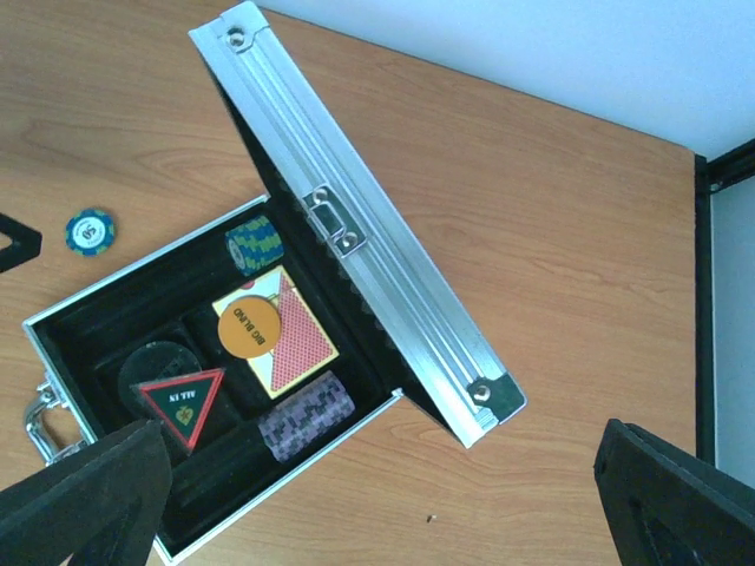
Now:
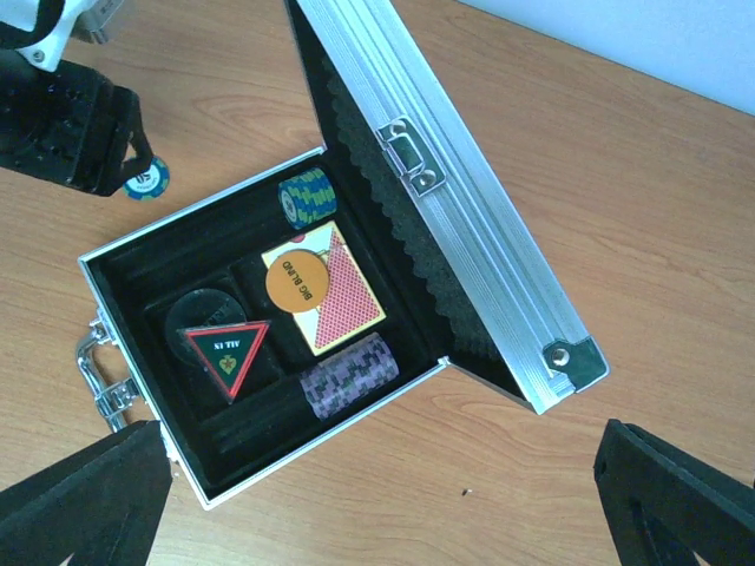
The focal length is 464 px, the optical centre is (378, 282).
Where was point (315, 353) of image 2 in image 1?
[272, 396]
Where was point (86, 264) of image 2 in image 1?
[31, 328]
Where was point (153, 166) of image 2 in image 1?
[98, 221]
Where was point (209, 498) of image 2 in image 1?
[172, 555]
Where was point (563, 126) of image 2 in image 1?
[494, 159]
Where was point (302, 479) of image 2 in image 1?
[267, 523]
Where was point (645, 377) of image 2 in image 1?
[590, 389]
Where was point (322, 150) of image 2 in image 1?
[266, 198]
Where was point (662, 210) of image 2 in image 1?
[591, 231]
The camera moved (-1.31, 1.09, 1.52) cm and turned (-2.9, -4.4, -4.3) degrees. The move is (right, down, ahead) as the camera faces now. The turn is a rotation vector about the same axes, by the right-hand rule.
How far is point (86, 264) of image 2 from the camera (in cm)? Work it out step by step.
Match in image 1: (31, 328)
Lens distortion: small
Corrected for the turn = (31, 328) rotated by (2.9, 4.4, 4.3) degrees = (83, 279)
Shift in y = 279 - 264 = 15 px
Pixels from centre = 279 - 282 = -3 px
Depth = (focal length × move down - pixels from centre × move ahead) / shift = (464 × 1.09 - (-3) × 1.52) / 15 = (505.76 - (-4.56)) / 15 = 510.32 / 15 = 34.0 cm
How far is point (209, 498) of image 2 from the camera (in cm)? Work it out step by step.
Match in image 1: (172, 555)
Lens distortion: small
Corrected for the turn = (172, 555) rotated by (2.9, 4.4, 4.3) degrees = (200, 503)
Shift in x = 200 - 209 = -9 px, too small to triangulate
Estimated depth ≈ 32.3 cm
